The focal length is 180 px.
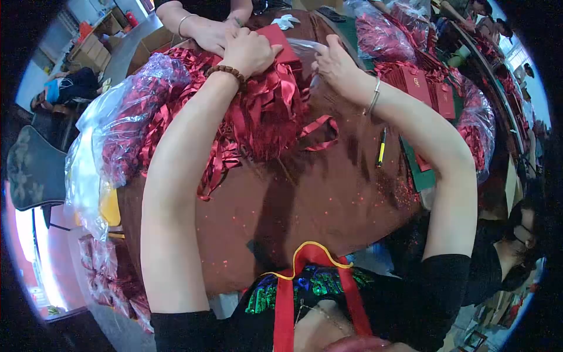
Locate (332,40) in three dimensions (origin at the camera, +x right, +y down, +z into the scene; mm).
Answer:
(79, -217, 215)

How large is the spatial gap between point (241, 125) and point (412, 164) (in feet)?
1.605

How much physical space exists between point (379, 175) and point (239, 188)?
0.584 meters

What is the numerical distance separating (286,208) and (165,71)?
53.5cm

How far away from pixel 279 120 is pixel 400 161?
393mm

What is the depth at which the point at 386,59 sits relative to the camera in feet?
1.539

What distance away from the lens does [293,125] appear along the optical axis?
348 millimetres

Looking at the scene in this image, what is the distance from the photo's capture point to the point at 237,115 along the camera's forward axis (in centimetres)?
25.8

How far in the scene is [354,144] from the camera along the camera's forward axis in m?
0.470

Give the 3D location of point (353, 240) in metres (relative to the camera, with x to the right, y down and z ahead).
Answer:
(0.185, 0.161, 0.424)

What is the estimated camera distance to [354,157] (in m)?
0.463

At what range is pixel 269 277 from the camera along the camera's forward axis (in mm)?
253

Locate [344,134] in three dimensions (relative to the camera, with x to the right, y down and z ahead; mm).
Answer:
(174, -122, 473)

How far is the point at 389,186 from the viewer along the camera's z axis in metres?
0.453

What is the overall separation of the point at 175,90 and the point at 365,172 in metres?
0.594

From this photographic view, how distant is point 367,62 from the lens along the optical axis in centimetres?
51.4

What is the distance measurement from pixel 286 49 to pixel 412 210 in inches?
21.58

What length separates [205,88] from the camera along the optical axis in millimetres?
177
